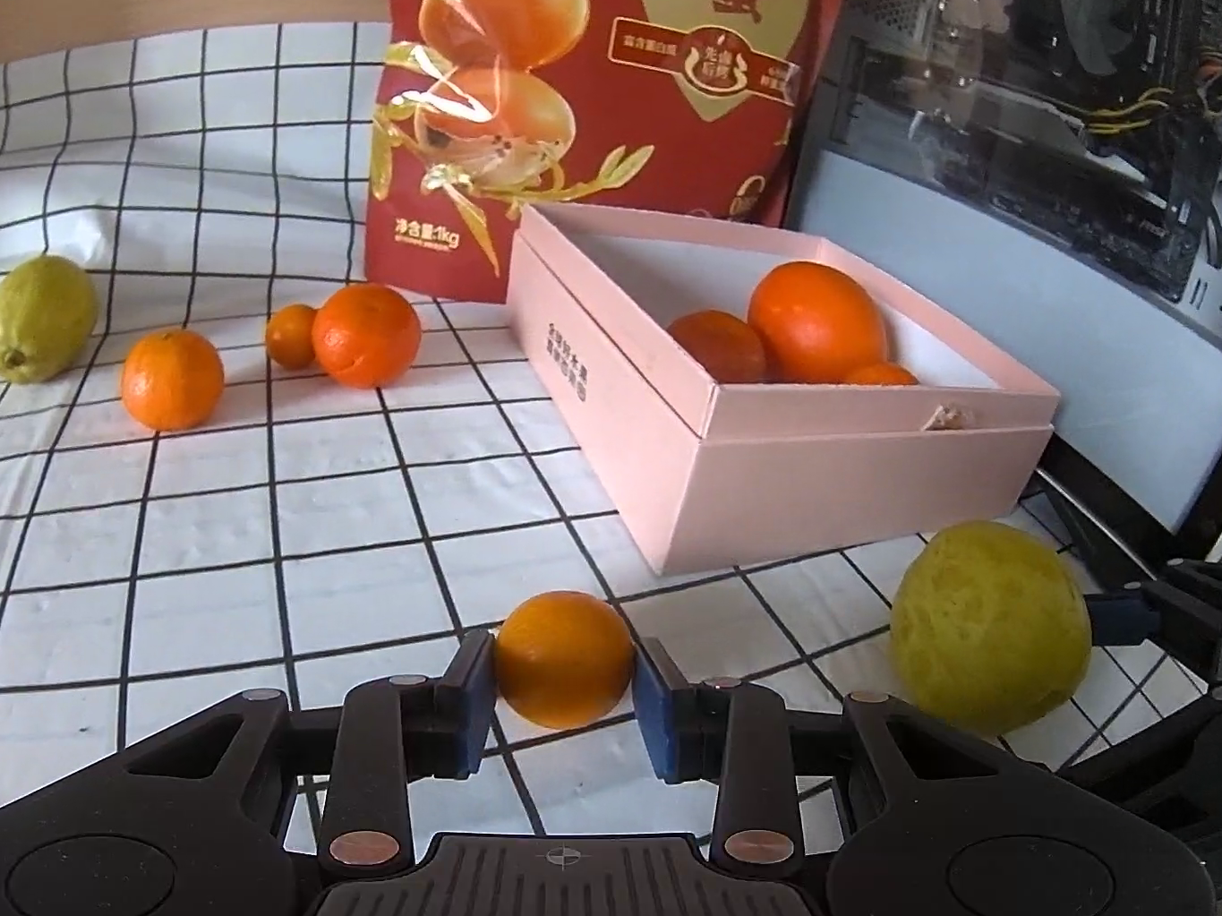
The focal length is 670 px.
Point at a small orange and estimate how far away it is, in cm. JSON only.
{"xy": [564, 658], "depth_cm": 13.3}
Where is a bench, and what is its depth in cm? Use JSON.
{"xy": [112, 546], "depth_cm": 18.1}
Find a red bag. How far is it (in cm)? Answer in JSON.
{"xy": [604, 81], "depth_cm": 30.0}
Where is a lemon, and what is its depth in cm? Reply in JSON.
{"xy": [42, 320], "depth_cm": 22.5}
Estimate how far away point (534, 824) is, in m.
0.137
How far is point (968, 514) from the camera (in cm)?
25.6
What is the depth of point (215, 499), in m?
0.208
